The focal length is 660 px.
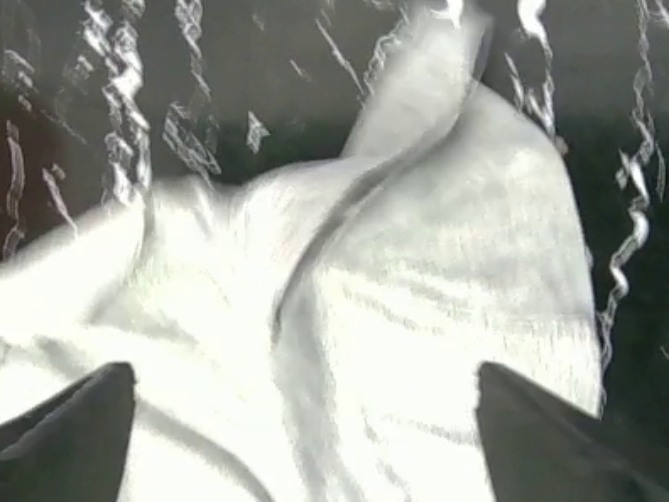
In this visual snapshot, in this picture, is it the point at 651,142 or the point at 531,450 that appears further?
the point at 651,142

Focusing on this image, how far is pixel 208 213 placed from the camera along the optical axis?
336 millimetres

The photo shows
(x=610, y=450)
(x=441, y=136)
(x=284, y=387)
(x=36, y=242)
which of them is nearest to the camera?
(x=610, y=450)

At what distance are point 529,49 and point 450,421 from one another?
0.163 m

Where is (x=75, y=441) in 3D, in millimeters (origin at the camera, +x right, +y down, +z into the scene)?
(-45, 33, 110)

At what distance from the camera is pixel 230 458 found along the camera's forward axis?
1.108ft

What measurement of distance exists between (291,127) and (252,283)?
7.7 centimetres

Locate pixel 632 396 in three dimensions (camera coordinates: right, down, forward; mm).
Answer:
(122, 59, 270)

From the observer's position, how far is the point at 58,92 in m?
0.369

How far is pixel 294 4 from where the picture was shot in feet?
1.039

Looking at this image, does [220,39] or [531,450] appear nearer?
[531,450]

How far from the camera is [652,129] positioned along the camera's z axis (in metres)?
0.265

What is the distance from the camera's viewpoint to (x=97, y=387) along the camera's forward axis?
12.4cm

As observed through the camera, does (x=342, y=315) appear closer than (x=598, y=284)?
No

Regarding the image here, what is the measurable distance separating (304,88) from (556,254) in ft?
0.450

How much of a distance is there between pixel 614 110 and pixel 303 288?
15.1cm

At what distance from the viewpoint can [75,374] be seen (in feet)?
1.220

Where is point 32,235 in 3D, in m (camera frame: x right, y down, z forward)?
(-0.176, -0.009, 0.380)

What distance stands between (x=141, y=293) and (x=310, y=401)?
0.364 feet

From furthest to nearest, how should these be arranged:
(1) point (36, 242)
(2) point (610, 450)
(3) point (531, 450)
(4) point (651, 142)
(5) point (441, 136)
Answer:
1. (1) point (36, 242)
2. (5) point (441, 136)
3. (4) point (651, 142)
4. (3) point (531, 450)
5. (2) point (610, 450)

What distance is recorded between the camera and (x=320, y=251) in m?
0.304

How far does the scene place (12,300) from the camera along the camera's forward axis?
38.3cm

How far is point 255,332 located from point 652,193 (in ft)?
0.608
